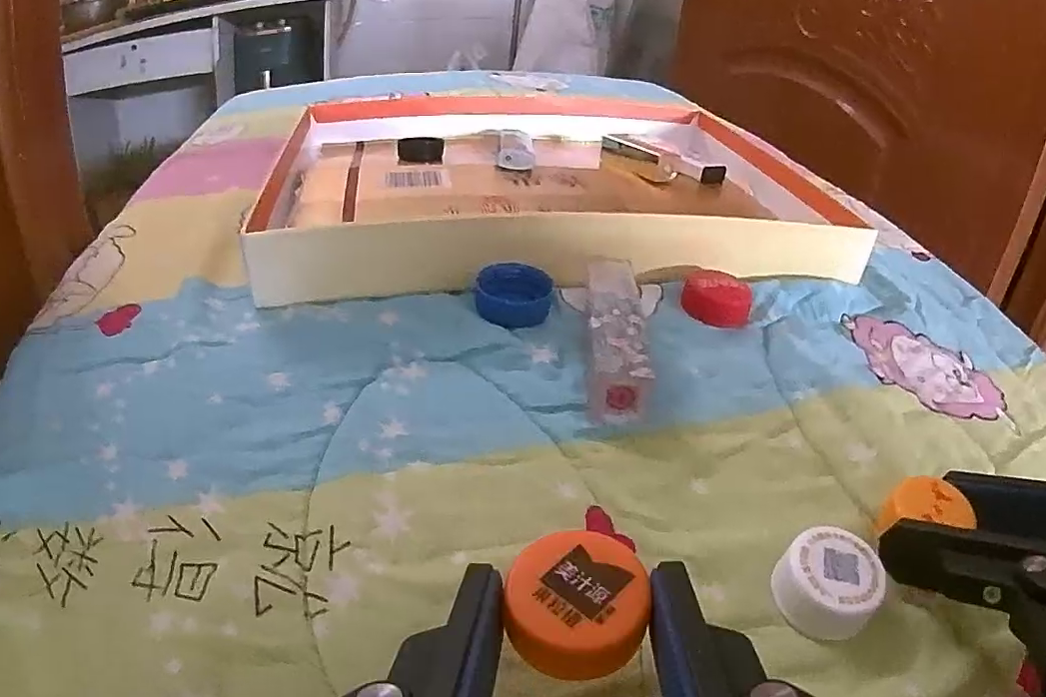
Query: Which is at less depth: the black cap @ <421, 150> or the blue cap @ <516, 295>?
Result: The blue cap
Query: Taking depth into account, what's the distance between the red cap @ <717, 298> and the QR code @ <843, 565> in cm?
Result: 13 centimetres
Query: How far into the scene is the dark label @ <575, 609>, counting from the camera in cm?
Result: 11 centimetres
